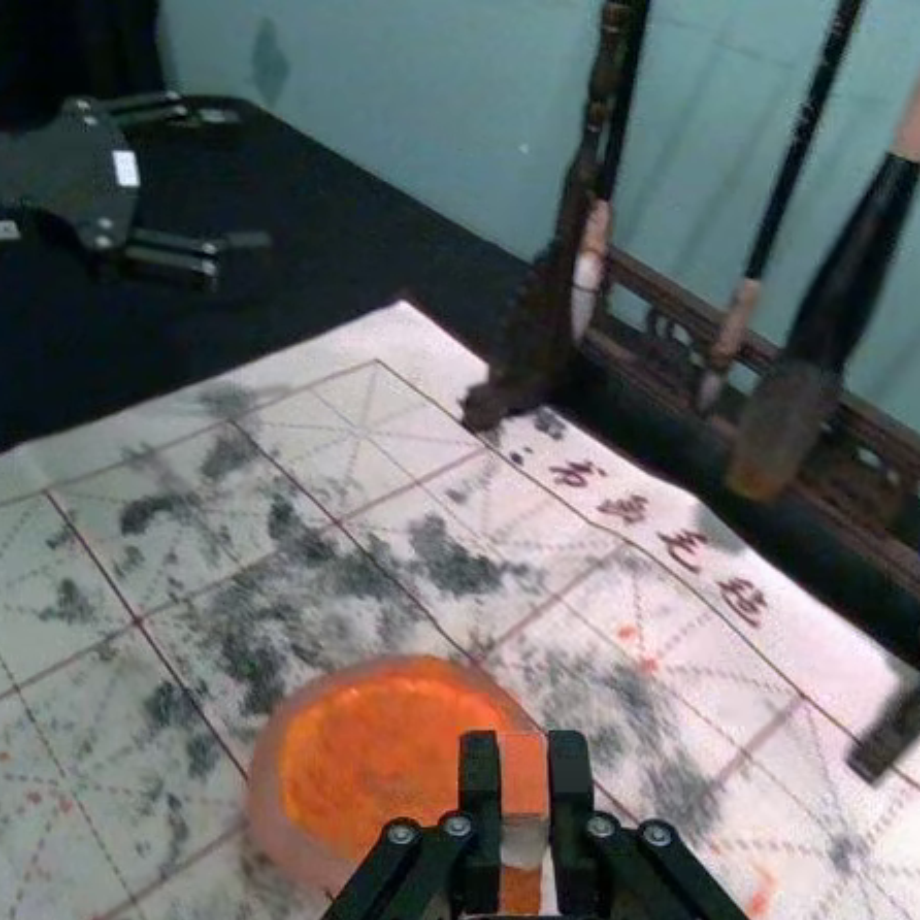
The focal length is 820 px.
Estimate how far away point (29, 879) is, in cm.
26.2
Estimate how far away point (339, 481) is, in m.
0.408
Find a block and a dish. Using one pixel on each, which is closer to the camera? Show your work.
Block: at (524, 774), depth ≈ 15.6 cm
Dish: at (370, 749), depth ≈ 29.2 cm
Compare the depths: 15.6 < 29.2
Answer: block
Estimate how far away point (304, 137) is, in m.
0.719
